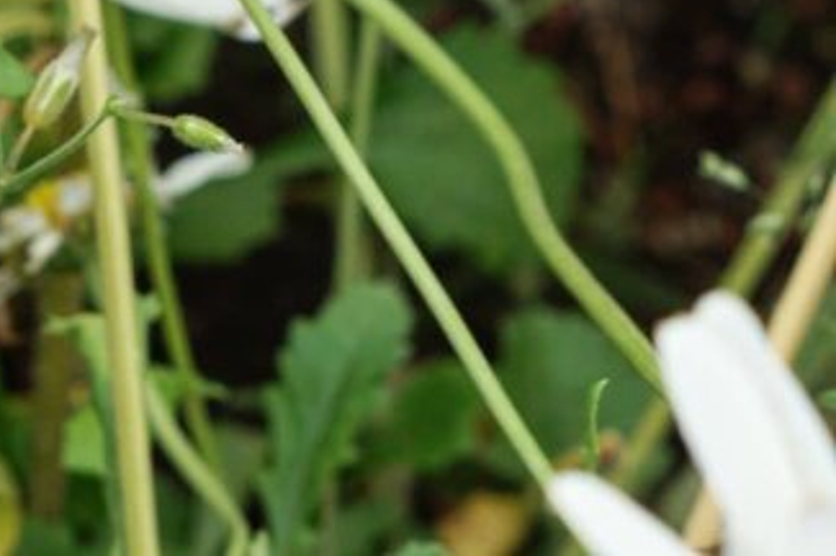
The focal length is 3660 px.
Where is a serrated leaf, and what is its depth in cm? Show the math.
Position in the image: (327, 400)
Opposite edges: (273, 549), (374, 284)
Apparent span = √((374 - 273)² + (549 - 284)²) = 284 px
Actual span ≈ 3.4 cm
Depth = focal length × actual span / apparent span = 3660 × 3.4 / 284 = 43.8 cm
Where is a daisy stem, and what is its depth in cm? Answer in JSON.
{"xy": [363, 181], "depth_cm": 34.4}
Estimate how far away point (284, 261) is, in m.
0.591
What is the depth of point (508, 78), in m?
0.562
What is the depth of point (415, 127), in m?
0.550
